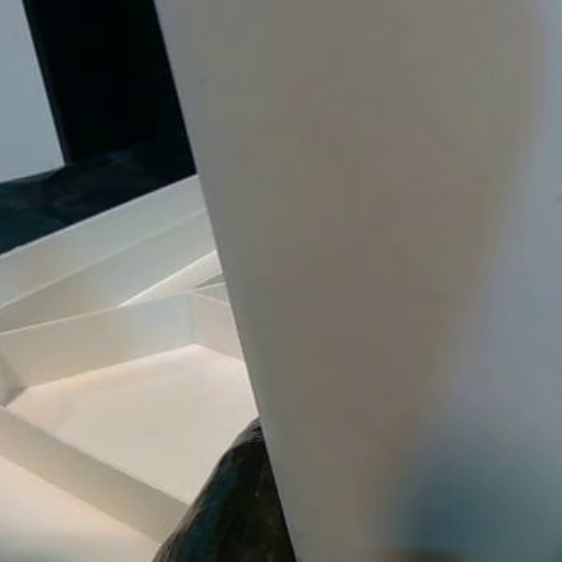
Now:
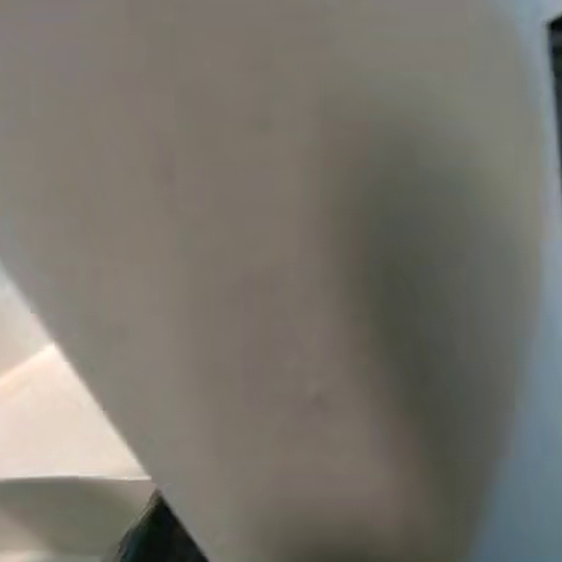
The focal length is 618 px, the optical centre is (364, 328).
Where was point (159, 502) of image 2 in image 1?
on the gripper
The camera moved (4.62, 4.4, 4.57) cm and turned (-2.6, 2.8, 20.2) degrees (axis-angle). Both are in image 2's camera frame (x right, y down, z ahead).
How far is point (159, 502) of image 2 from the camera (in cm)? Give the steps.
Match in image 1: it moves with the camera, so can't triangulate
Depth by eye ~ 6.5 cm
